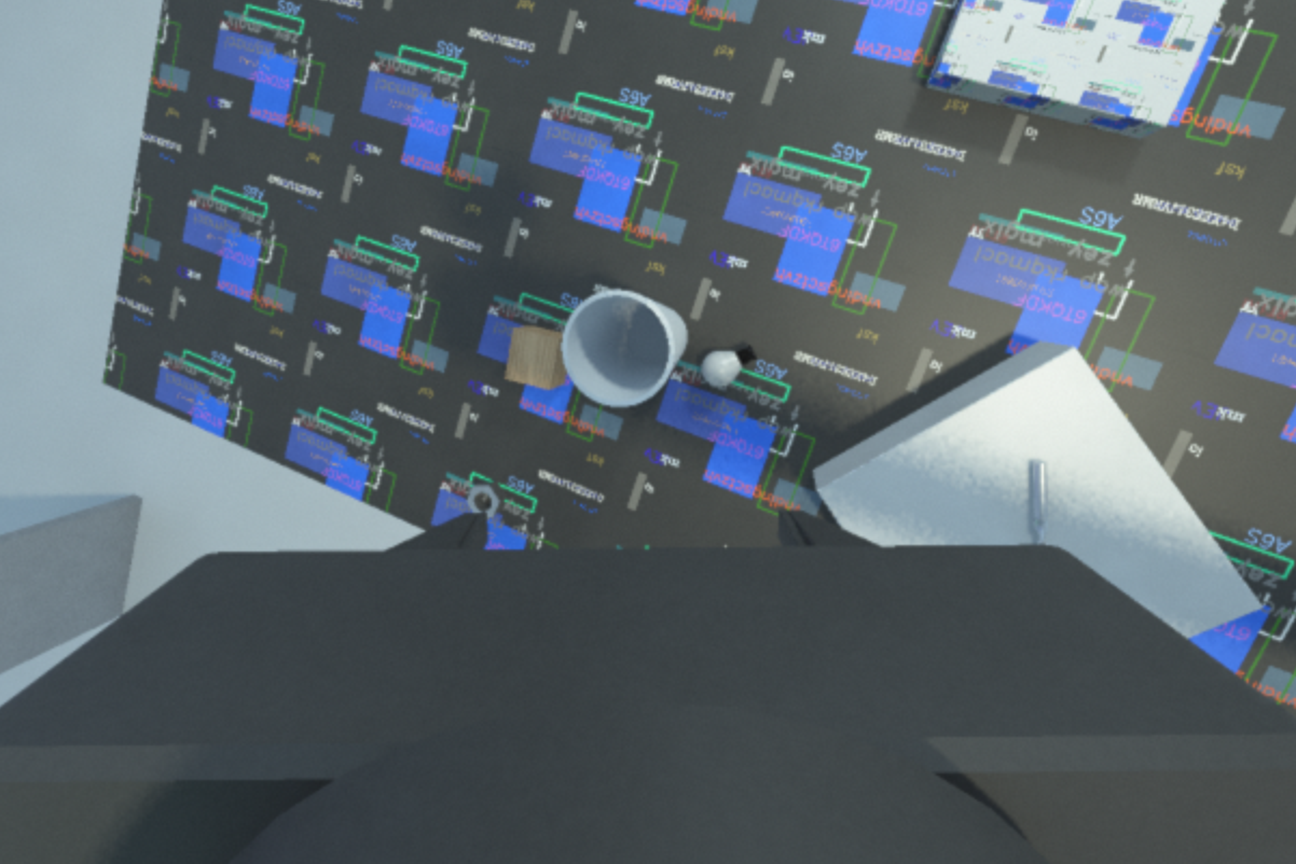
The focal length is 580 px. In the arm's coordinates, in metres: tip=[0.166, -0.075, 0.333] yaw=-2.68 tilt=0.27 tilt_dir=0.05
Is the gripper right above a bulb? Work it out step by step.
Bulb: at (725, 365)
Going straight down, the gripper lands at: (731, 372)
Offset right in the image ~ -0.005 m
Offset up in the image ~ 0.006 m
Image right, in the arm's axes = (cos(yaw), sin(yaw)) = (cos(-2.68), sin(-2.68)) = (-0.895, -0.445)
Image up, in the arm's axes = (-sin(yaw), cos(yaw)) = (0.445, -0.895)
Move = offset right * image right + offset up * image up = -0.005 * (-0.895, -0.445) + 0.006 * (0.445, -0.895) = (0.007, -0.003) m
Goal = tip + move = (0.166, -0.075) + (0.007, -0.003) = (0.173, -0.078) m
Distance to move = sqrt(0.007**2 + (-0.003)**2) = 0.008 m
Lined up (within 0.02 m)? 0.008 < 0.02, so yes
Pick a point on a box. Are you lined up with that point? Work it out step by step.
Box: at (988, 485)
Going straight down, the gripper lands at: (731, 372)
Offset right in the image ~ 0.154 m
Offset up in the image ~ -0.060 m
Image right, in the arm's axes = (cos(yaw), sin(yaw)) = (cos(-2.68), sin(-2.68)) = (-0.895, -0.445)
Image up, in the arm's axes = (-sin(yaw), cos(yaw)) = (0.445, -0.895)
Move = offset right * image right + offset up * image up = 0.154 * (-0.895, -0.445) + (-0.060) * (0.445, -0.895) = (-0.165, -0.015) m
Goal = tip + move = (0.166, -0.075) + (-0.165, -0.015) = (0.001, -0.090) m
Distance to move = sqrt((-0.165)**2 + (-0.015)**2) = 0.166 m
Lined up (within 0.02 m)? 0.166 >= 0.02, so no
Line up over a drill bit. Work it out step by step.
Drill bit: at (1040, 500)
Going straight down, the gripper lands at: (731, 372)
Offset right in the image ~ 0.179 m
Offset up in the image ~ -0.065 m
Image right, in the arm's axes = (cos(yaw), sin(yaw)) = (cos(-2.68), sin(-2.68)) = (-0.895, -0.445)
Image up, in the arm's axes = (-sin(yaw), cos(yaw)) = (0.445, -0.895)
Move = offset right * image right + offset up * image up = 0.179 * (-0.895, -0.445) + (-0.065) * (0.445, -0.895) = (-0.189, -0.021) m
Goal = tip + move = (0.166, -0.075) + (-0.189, -0.021) = (-0.023, -0.096) m
Distance to move = sqrt((-0.189)**2 + (-0.021)**2) = 0.190 m
Already lined up (within 0.02 m)? 0.190 >= 0.02, so no
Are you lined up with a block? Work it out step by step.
Block: at (535, 358)
Going straight down, the gripper lands at: (731, 372)
Offset right in the image ~ -0.143 m
Offset up in the image ~ 0.007 m
Image right, in the arm's axes = (cos(yaw), sin(yaw)) = (cos(-2.68), sin(-2.68)) = (-0.895, -0.445)
Image up, in the arm's axes = (-sin(yaw), cos(yaw)) = (0.445, -0.895)
Move = offset right * image right + offset up * image up = -0.143 * (-0.895, -0.445) + 0.007 * (0.445, -0.895) = (0.131, 0.057) m
Goal = tip + move = (0.166, -0.075) + (0.131, 0.057) = (0.297, -0.018) m
Distance to move = sqrt(0.131**2 + 0.057**2) = 0.143 m
Lined up (within 0.02 m)? 0.143 >= 0.02, so no
